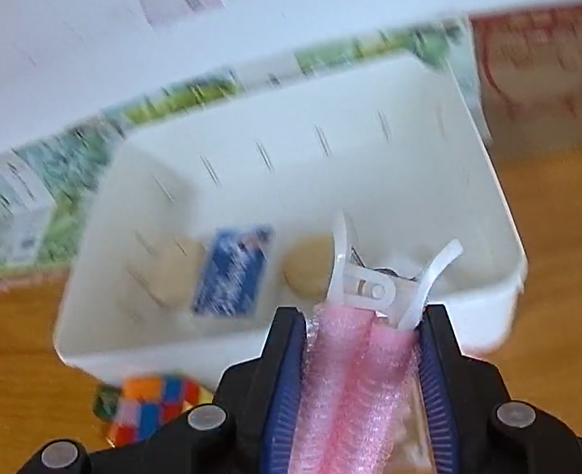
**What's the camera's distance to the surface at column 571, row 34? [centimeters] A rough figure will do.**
37 cm

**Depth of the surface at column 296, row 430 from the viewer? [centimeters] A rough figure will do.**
11 cm

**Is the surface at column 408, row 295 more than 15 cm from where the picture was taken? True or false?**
false

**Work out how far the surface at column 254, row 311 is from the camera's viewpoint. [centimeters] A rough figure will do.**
35 cm

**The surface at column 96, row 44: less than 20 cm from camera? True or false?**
false

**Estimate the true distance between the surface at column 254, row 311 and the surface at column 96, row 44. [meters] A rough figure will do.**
0.29 m

